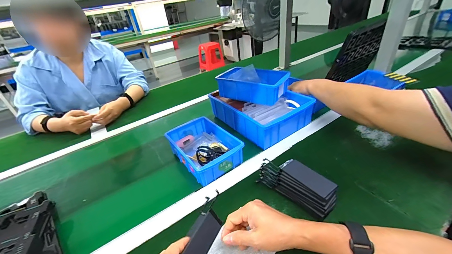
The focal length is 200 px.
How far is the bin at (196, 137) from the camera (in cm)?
54.4
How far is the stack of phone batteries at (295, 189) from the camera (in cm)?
40.6
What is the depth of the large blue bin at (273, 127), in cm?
65.4
